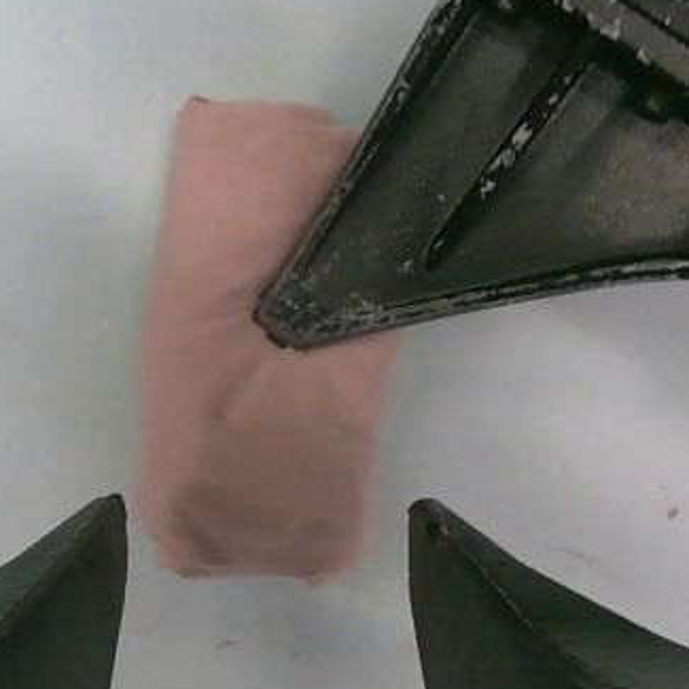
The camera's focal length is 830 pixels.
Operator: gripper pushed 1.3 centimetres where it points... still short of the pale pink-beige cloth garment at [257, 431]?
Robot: yes
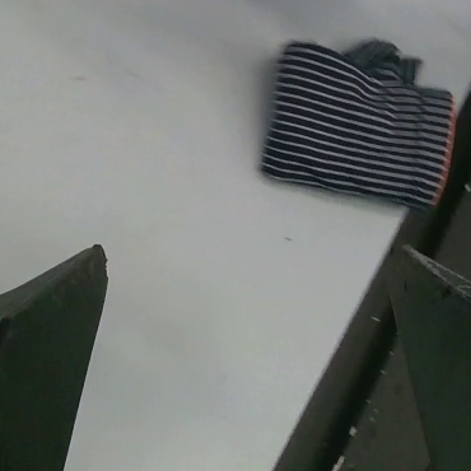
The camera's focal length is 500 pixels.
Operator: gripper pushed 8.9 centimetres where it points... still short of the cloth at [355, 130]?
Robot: yes
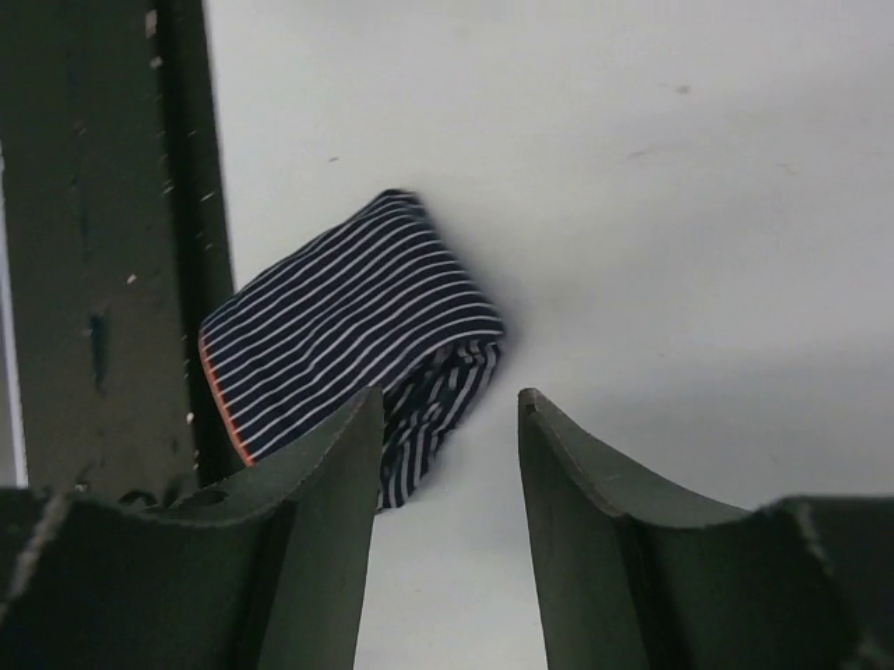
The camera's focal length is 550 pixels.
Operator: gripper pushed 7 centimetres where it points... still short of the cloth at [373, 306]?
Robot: yes
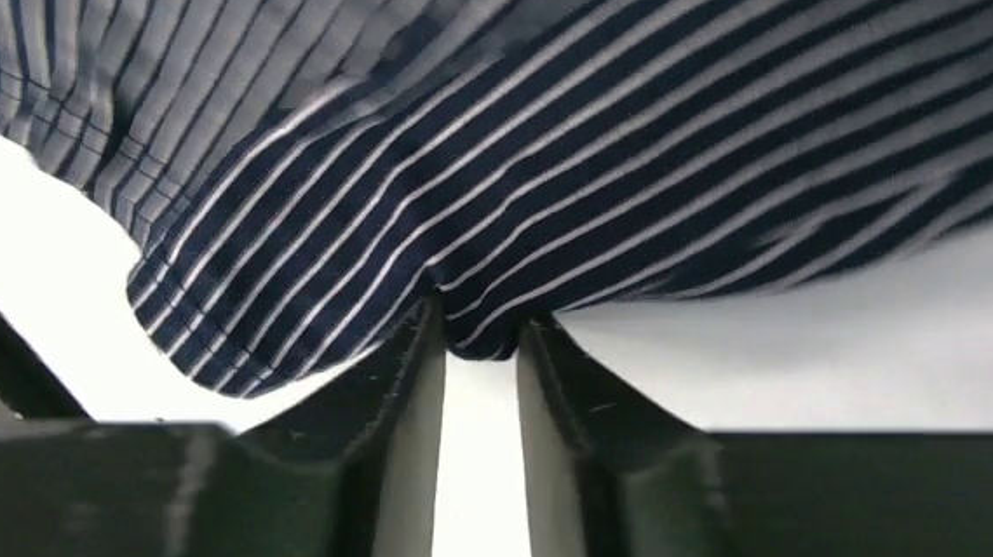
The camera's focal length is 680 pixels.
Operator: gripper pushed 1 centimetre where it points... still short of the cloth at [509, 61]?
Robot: yes
